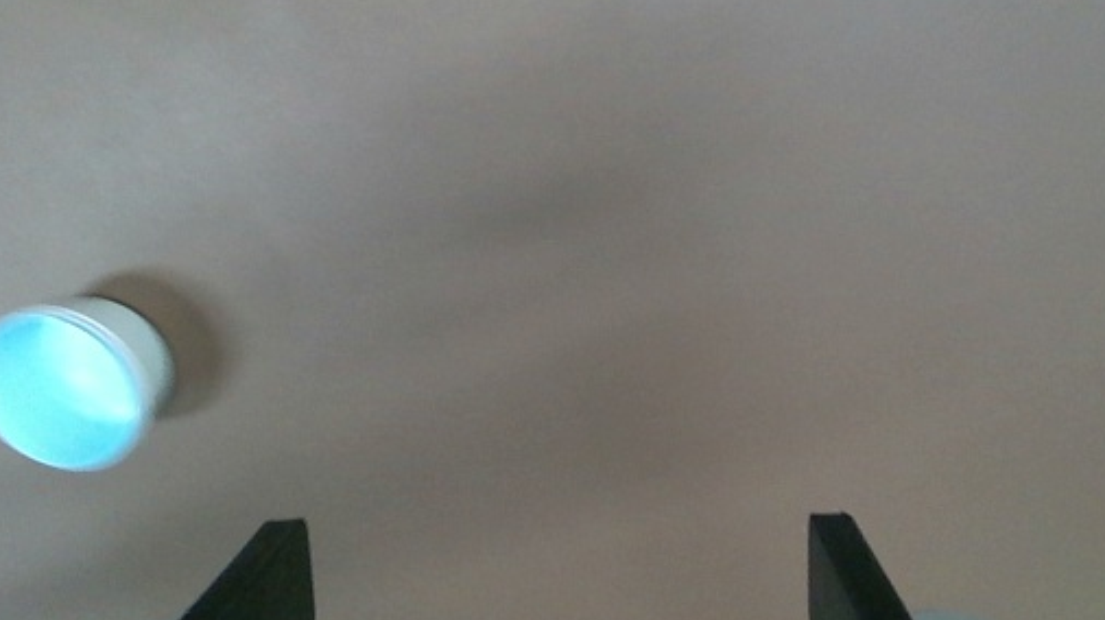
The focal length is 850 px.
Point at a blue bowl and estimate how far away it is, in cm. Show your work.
Pixel: (53, 389)
Edges: (13, 449), (120, 303)
Span in pixels = sqrt((120 - 13)^2 + (449 - 303)^2) = 181 px
True span ≈ 12.6 cm
Depth = focal length * true span / span in pixels = 850 * 12.6 / 181 = 59.2 cm
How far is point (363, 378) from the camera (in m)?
0.64
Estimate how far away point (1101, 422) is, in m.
0.57
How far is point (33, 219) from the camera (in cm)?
62.6
